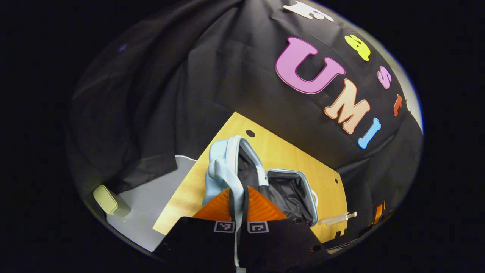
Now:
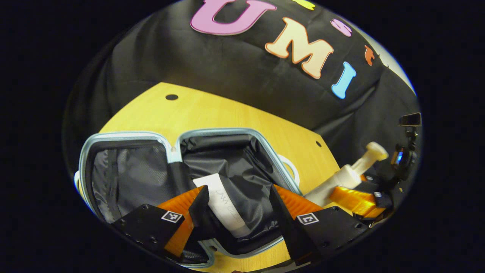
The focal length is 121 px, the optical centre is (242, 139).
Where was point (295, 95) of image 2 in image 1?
[330, 144]
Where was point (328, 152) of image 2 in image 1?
[341, 187]
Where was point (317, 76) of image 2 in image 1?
[350, 132]
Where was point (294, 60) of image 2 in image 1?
[339, 121]
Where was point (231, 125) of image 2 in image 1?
[288, 164]
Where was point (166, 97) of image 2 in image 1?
[246, 132]
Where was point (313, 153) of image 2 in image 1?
[331, 187]
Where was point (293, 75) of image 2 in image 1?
[334, 131]
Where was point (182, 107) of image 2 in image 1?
[260, 145]
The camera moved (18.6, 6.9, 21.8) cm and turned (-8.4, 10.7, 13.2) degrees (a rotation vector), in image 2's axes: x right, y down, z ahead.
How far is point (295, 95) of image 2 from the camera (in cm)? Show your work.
Same point in image 1: (330, 144)
Lens distortion: too large to triangulate
Estimated depth ≈ 55.2 cm
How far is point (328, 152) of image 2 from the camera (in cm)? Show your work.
Same point in image 1: (341, 187)
Lens distortion: too large to triangulate
Estimated depth ≈ 67.4 cm
